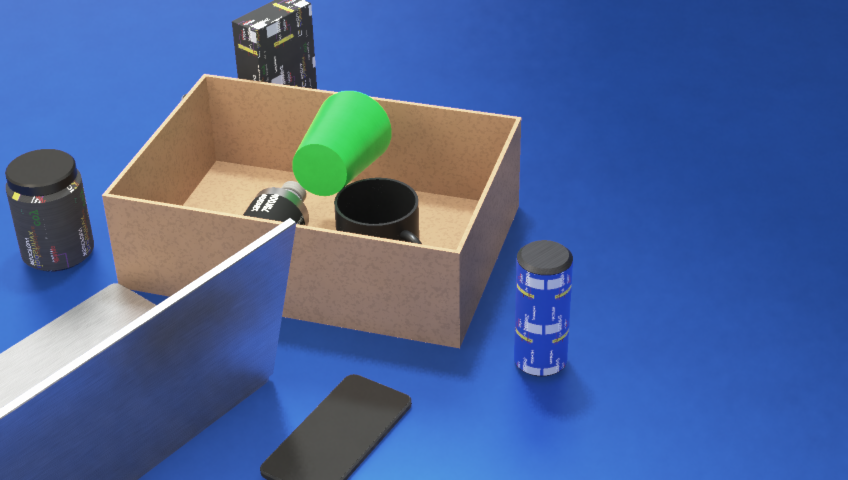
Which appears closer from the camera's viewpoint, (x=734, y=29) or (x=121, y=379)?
(x=121, y=379)

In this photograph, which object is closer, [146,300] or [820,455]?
[820,455]

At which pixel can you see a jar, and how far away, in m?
(49,210), 1.481 m

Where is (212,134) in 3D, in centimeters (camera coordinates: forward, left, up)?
(167.9, 25.3, 12.6)

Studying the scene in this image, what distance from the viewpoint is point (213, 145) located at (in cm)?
168.7

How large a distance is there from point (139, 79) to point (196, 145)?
0.281 metres

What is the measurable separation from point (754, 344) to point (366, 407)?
0.400 m

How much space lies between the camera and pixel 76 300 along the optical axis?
4.895 feet

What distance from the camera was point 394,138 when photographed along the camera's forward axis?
1608 millimetres

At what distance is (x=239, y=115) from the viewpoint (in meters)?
1.653

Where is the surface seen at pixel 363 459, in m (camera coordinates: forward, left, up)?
(1.290, 0.056, -0.202)

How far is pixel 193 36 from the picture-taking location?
1.968 metres

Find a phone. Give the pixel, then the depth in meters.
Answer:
(338, 432), 1.312 meters

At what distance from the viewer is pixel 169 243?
1.450 meters

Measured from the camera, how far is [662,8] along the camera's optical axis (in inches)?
79.29

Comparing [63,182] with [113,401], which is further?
[63,182]

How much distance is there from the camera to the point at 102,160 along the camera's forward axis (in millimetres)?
1713

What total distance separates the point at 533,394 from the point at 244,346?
0.936 feet

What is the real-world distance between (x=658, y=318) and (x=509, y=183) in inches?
8.87
